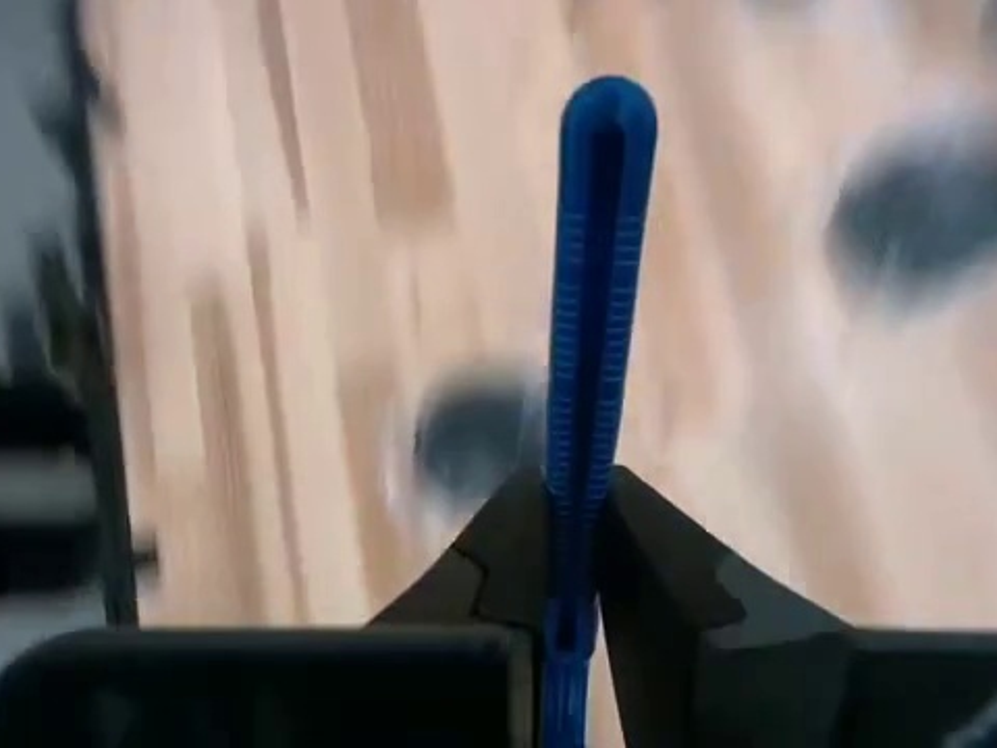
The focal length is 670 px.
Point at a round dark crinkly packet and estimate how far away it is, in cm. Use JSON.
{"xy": [929, 217], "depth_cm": 35.2}
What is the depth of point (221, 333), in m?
0.417
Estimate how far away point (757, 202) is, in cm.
37.3
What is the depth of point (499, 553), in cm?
7.3
